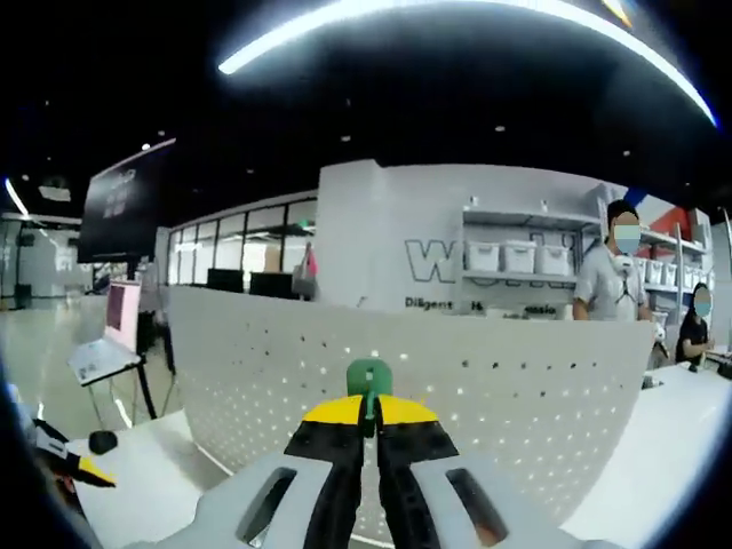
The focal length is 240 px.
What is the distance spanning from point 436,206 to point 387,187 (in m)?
0.648

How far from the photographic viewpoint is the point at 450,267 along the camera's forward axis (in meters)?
2.501

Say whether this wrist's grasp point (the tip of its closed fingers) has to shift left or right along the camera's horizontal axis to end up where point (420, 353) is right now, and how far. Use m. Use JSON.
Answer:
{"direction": "right", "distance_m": 0.030}

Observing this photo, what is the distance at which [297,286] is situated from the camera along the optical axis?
2705 mm

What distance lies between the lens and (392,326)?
0.659ft

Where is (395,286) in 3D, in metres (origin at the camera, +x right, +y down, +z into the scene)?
(0.279, 0.038, 2.693)

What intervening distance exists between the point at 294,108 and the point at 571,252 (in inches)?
132.31

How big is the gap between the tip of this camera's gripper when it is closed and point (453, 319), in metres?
0.083

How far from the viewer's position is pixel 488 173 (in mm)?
2335

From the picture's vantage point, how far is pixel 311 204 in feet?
11.800

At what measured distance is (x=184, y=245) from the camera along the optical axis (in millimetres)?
4607

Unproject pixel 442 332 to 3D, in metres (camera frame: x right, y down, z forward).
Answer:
(0.058, 0.040, 0.187)

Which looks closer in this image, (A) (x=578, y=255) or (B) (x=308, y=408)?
(B) (x=308, y=408)

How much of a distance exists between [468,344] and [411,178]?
2.827 metres

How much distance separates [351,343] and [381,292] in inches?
99.57

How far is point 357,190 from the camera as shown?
106.05 inches

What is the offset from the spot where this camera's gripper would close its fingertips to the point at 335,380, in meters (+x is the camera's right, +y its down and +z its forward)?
(-0.044, 0.039, 0.092)

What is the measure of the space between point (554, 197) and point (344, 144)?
255.1cm

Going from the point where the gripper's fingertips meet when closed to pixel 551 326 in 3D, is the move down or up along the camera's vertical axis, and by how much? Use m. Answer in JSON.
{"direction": "up", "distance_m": 0.020}

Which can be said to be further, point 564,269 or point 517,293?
point 517,293

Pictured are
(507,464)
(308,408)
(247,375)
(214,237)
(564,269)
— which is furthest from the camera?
(214,237)

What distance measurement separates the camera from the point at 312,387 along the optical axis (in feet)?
0.751

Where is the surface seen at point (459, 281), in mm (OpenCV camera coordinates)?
(783, -10, 2034)

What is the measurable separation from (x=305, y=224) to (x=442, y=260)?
7.157 ft

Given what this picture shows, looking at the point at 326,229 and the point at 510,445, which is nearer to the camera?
the point at 510,445

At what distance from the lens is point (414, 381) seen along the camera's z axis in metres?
0.194

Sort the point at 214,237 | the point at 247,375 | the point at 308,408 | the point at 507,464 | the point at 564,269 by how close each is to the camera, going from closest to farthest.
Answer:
the point at 507,464
the point at 308,408
the point at 247,375
the point at 564,269
the point at 214,237
